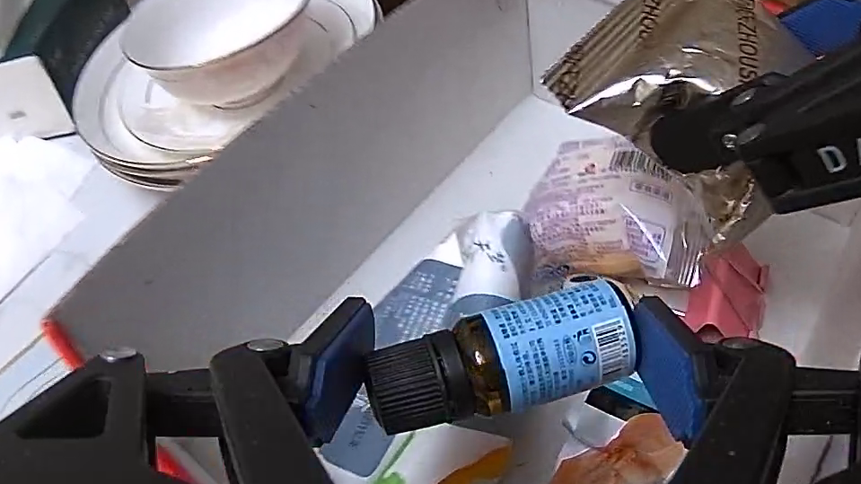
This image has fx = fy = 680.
Prompt: From the camera's view, is it untrue that the small brown bottle at (517, 356) is not to the left of the foil packet at (691, 36)?
Response: yes

Prompt: Zoomed in at the top of this image and scrolling down, which of the foil packet at (691, 36) or the small brown bottle at (517, 356) comes into view first?
Response: the foil packet

Prompt: In the OpenGL convention, where the camera looks down the negative z axis, which object has the more negative z value, the small brown bottle at (517, 356) or the foil packet at (691, 36)?
Response: the foil packet

Prompt: Laying a cloth over one half of the frame, right or left, which half leaves the foil packet at (691, 36) uncovered?
Response: left

Prompt: With view-space z negative in front of the camera, would the small brown bottle at (517, 356) or the foil packet at (691, 36) have a z of greater magnitude? Answer the small brown bottle at (517, 356) or the foil packet at (691, 36).
Response: the foil packet

